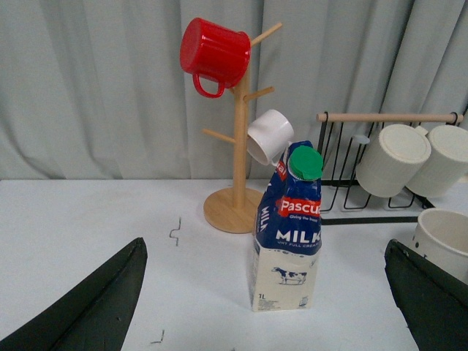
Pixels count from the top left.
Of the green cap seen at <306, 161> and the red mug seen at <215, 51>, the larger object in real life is the red mug.
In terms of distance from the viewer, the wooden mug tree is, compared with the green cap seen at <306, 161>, farther.
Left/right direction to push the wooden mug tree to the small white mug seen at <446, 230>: right.
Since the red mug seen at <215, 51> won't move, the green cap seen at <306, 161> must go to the left in the image to meet it.
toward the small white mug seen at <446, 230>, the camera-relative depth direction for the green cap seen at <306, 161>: farther
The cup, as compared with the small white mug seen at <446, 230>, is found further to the left in the image.
